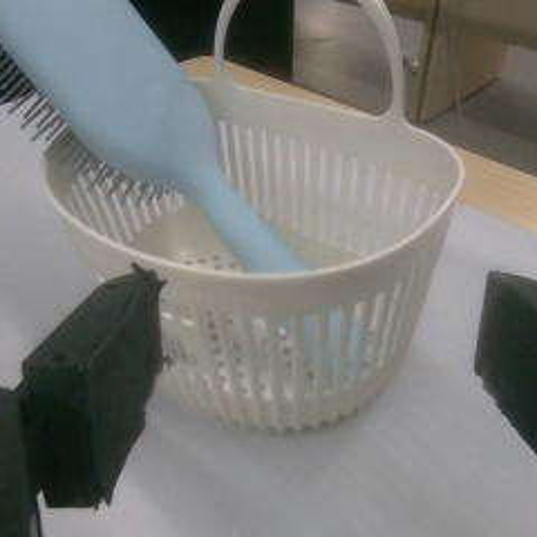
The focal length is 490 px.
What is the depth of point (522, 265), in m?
0.29
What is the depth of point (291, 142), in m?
0.24
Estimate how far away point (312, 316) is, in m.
0.16
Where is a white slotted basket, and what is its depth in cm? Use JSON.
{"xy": [285, 341], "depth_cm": 16.3}
